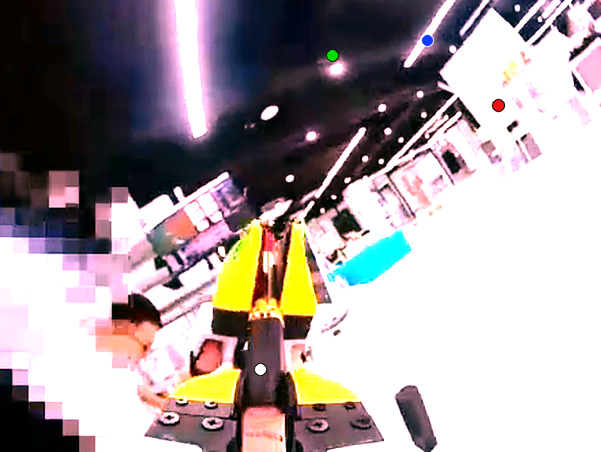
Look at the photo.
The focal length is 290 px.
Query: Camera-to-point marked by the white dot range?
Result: About 10 cm.
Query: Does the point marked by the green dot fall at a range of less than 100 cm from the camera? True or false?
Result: False.
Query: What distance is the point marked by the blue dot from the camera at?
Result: 352 cm, roughly.
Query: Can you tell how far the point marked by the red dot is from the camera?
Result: That's 385 cm.
